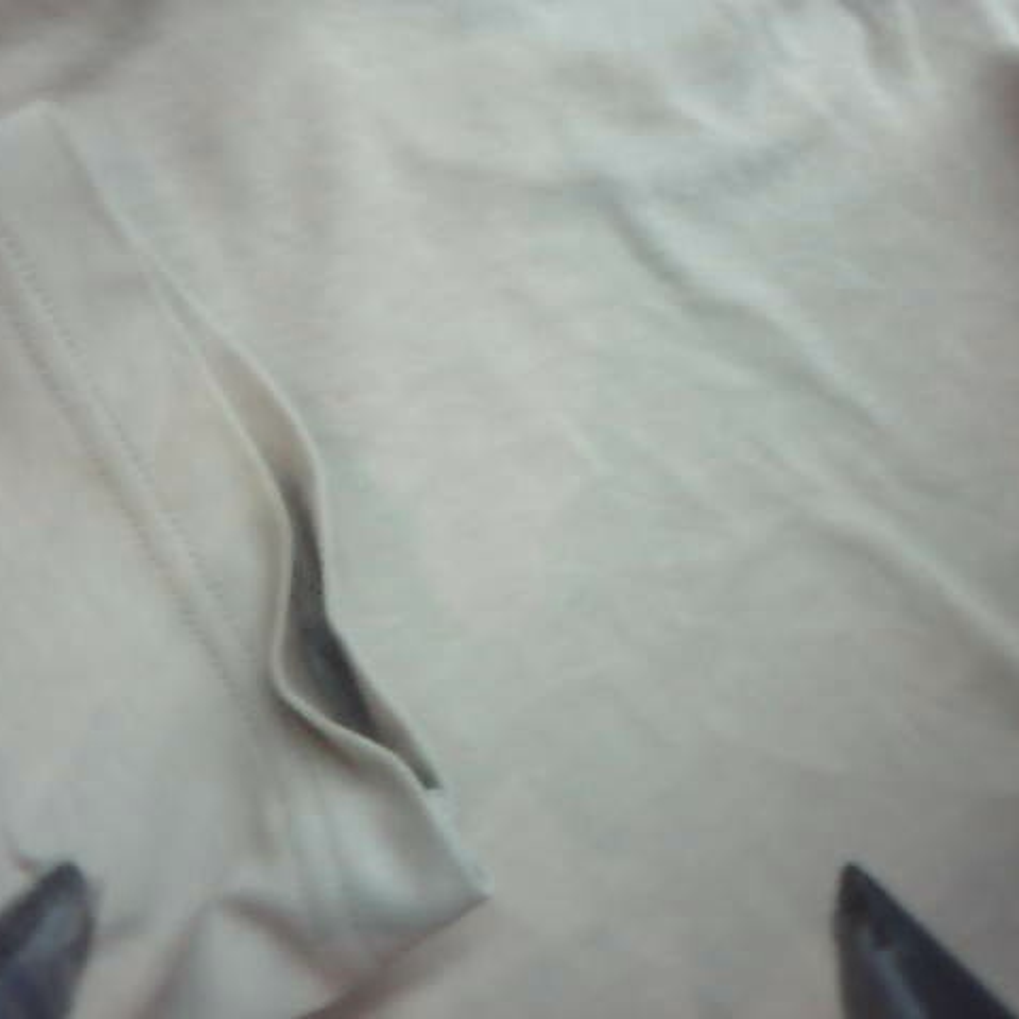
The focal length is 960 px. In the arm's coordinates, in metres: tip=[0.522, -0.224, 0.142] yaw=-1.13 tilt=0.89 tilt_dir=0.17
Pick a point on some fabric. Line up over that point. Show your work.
Fabric: at (729, 351)
Where the gripper would land: (346, 876)
Gap right in the image ≈ 0.082 m
Gap up in the image ≈ 0.120 m
Image right, in the arm's axes = (cos(yaw), sin(yaw)) = (cos(-1.13), sin(-1.13)) = (0.427, -0.904)
Image up, in the arm's axes = (-sin(yaw), cos(yaw)) = (0.904, 0.427)
Move = gap right × image right + gap up × image up = 0.082 × (0.427, -0.904) + 0.120 × (0.904, 0.427) = (0.143, -0.023) m
Goal = tip + move = (0.522, -0.224) + (0.143, -0.023) = (0.665, -0.247) m
Distance to move = √(0.143² + (-0.023)²) = 0.145 m
Lined up before moving (within 0.02 m)? 0.145 ≥ 0.02, so no
